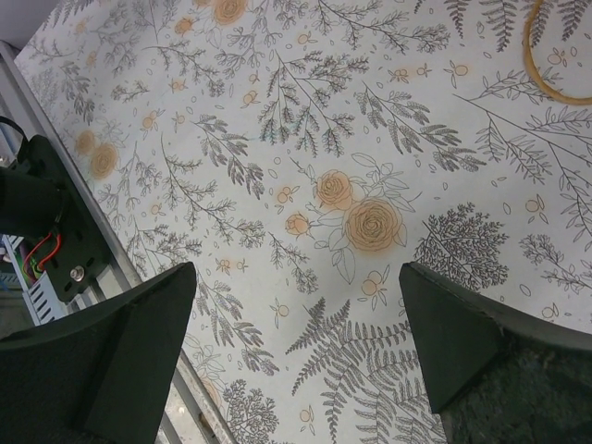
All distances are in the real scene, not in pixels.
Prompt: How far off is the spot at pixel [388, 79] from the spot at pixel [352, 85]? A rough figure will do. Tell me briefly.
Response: Around 3 cm.

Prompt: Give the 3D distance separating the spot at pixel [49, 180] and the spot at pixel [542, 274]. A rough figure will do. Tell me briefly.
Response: Estimated: 44 cm.

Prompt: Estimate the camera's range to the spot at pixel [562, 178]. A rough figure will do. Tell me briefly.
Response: The camera is 22 cm from the spot at pixel [562, 178].

